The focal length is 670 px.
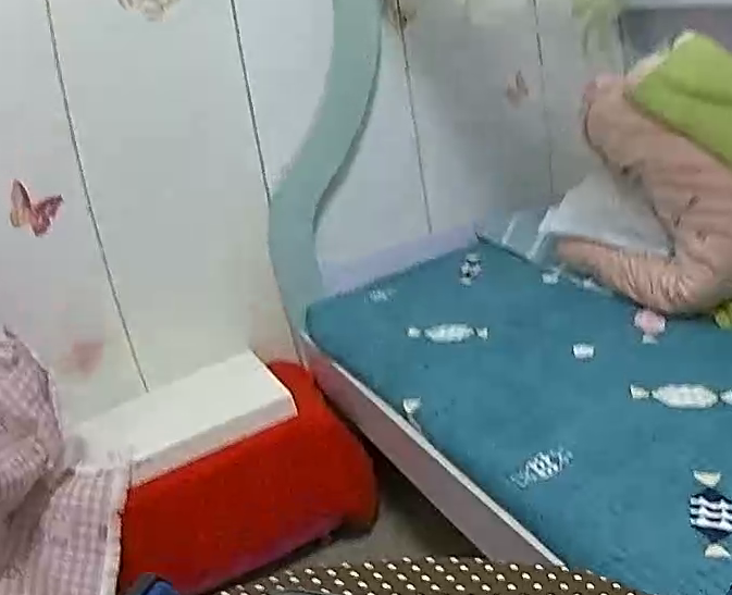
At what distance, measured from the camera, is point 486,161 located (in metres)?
1.74

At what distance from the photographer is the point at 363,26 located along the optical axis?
149.1cm

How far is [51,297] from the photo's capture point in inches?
54.27

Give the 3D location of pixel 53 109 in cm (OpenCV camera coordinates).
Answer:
(-66.5, -41.3, 128.1)

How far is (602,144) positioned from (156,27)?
0.99 metres

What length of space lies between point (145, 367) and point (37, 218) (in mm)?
431

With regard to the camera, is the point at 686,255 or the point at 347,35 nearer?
the point at 686,255

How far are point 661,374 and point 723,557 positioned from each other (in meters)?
0.44

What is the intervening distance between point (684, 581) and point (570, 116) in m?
1.44

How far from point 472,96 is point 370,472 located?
0.97 metres

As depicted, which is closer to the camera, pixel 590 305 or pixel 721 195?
pixel 721 195

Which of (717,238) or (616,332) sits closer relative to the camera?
(717,238)

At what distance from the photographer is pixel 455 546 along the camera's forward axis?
4.449ft

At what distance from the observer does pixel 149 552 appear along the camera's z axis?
121.4cm

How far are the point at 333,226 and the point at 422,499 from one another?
2.236ft

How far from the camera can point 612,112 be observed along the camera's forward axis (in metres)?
1.31

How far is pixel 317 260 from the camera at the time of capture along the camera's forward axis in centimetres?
160.6

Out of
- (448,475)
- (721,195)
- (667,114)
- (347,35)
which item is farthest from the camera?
(347,35)

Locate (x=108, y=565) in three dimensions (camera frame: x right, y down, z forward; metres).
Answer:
(-0.495, 0.476, 1.117)

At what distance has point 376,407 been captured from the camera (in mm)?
1241

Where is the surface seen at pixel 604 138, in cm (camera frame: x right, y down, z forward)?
(49.7, -35.2, 135.0)

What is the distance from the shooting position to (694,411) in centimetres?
94.2

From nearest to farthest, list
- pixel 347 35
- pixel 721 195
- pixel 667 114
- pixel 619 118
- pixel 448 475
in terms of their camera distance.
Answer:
pixel 448 475 < pixel 721 195 < pixel 667 114 < pixel 619 118 < pixel 347 35
